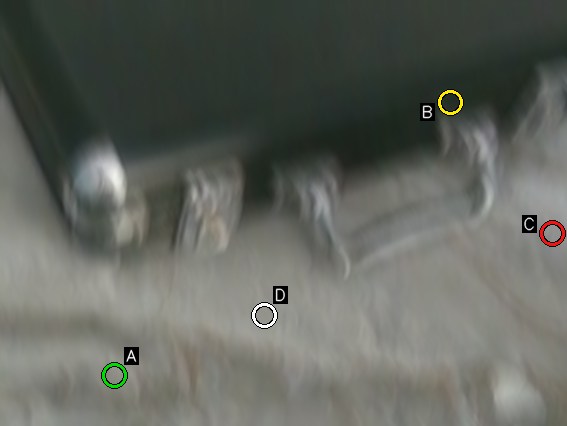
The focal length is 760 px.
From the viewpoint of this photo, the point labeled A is 0.29 meters away.
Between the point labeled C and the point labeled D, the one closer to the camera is the point labeled D.
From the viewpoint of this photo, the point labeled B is 0.35 meters away.
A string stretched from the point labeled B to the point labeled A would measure 0.19 meters.
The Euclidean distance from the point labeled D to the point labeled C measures 0.16 meters.
